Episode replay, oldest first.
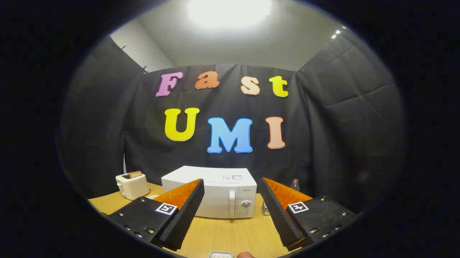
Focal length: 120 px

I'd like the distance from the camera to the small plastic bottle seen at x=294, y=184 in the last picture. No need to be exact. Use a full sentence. The camera is separated from the small plastic bottle seen at x=294, y=184 in the last picture by 44 centimeters.
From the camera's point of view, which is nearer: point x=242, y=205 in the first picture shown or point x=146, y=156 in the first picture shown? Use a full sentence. The nearer to the camera, of point x=242, y=205 in the first picture shown and point x=146, y=156 in the first picture shown, is point x=242, y=205 in the first picture shown.
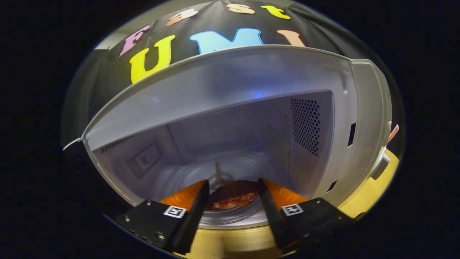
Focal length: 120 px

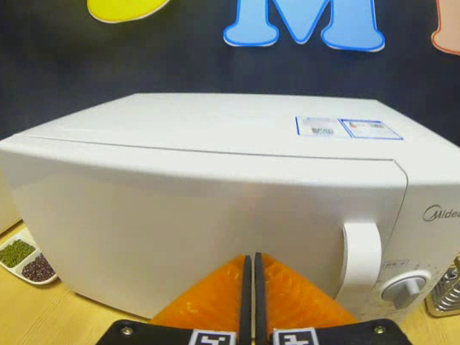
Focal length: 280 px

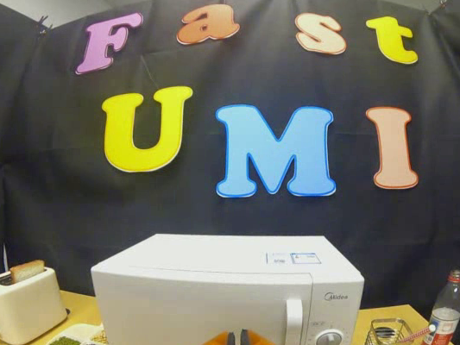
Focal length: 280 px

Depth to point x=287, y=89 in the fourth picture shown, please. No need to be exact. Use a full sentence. The photo places point x=287, y=89 in the fourth picture shown at a depth of 84 centimeters.
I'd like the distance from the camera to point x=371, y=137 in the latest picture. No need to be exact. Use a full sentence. The camera is separated from point x=371, y=137 in the latest picture by 79 centimeters.
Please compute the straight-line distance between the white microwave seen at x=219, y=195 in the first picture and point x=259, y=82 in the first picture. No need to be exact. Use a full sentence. From the white microwave seen at x=219, y=195 in the first picture to point x=259, y=82 in the first picture it is 106 centimeters.
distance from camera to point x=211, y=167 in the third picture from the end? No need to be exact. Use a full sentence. Point x=211, y=167 in the third picture from the end has a depth from the camera of 27 centimeters.
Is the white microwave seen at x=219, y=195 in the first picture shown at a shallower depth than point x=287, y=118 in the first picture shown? Yes
